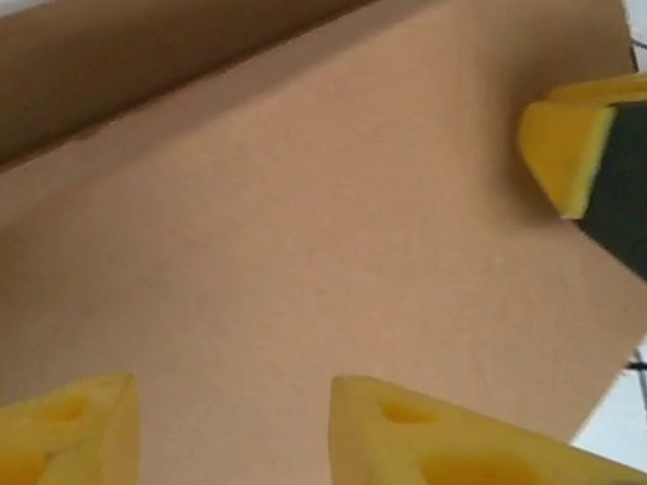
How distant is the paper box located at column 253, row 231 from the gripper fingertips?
It's 79 millimetres.
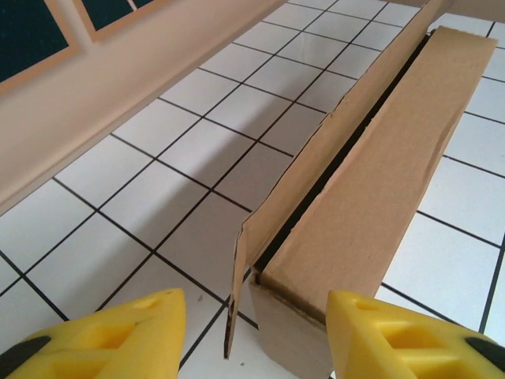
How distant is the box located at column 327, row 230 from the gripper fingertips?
It's 75 millimetres.
